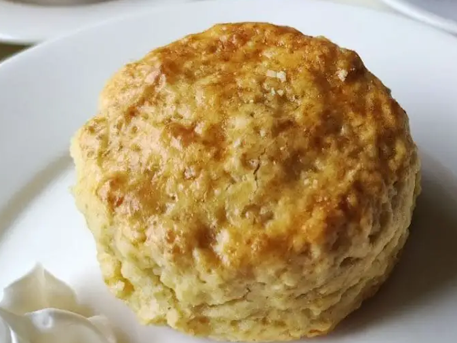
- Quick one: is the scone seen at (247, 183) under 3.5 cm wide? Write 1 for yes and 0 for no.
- 0
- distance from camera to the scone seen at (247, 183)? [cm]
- about 20.8 cm
